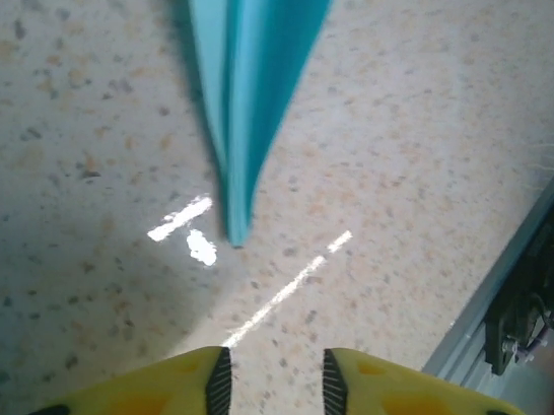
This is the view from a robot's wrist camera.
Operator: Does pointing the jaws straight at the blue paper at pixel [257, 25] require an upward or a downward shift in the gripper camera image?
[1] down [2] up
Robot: [2] up
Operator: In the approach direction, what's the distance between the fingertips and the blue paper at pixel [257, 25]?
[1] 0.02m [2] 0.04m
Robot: [2] 0.04m
